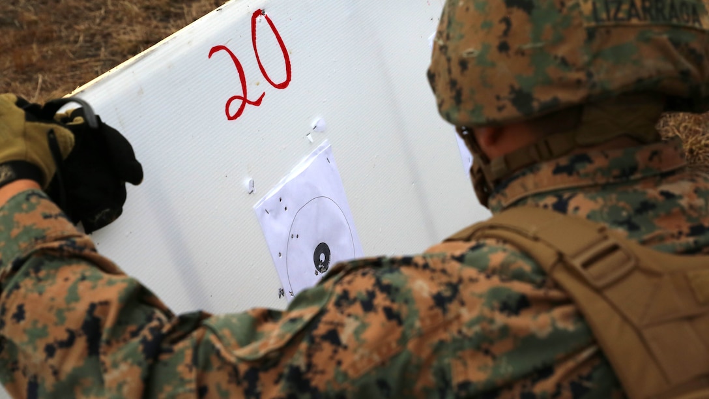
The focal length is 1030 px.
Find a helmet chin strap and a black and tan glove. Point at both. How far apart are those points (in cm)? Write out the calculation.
Helmet chin strap: pixel (570, 140), depth ≈ 122.1 cm
Black and tan glove: pixel (95, 173), depth ≈ 134.4 cm
Offset across the image ≈ 59.6 cm
Depth offset = 134.4 - 122.1 = 12.3 cm
Straight-line distance = √(offset across the image² + depth offset²) = √(59.6² + 12.3²) = 60.9 cm
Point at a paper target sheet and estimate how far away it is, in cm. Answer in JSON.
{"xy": [307, 223], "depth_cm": 175.4}
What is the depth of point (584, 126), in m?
1.216
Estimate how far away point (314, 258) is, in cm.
176.6
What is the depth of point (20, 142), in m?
1.223
